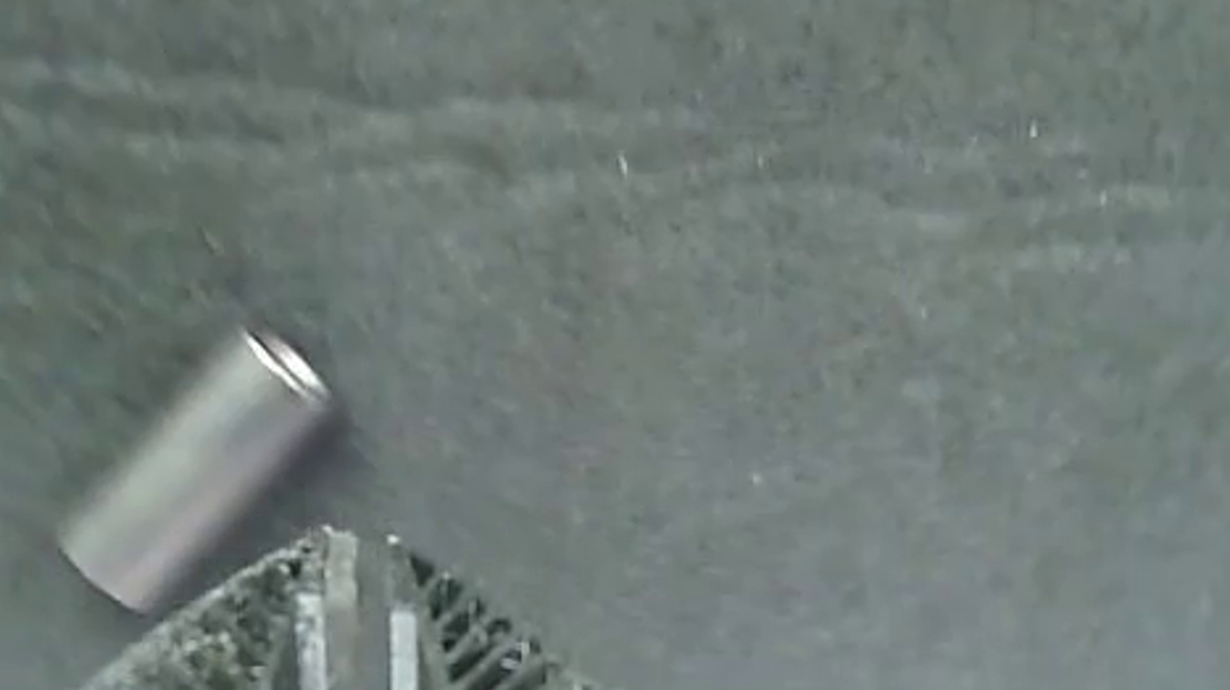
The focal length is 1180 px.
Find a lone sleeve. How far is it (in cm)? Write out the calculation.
Location: (198, 470)
Opposite edges: (97, 585), (303, 353)
Size in the image = √((303 - 97)² + (585 - 353)²) = 310 px
Physical size ≈ 4.0 cm
Depth = focal length · physical size / size in the image = 1180 · 4.0 / 310 = 15.2 cm
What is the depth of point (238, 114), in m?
0.149
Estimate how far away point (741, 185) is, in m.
0.148
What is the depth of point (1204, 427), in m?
0.149
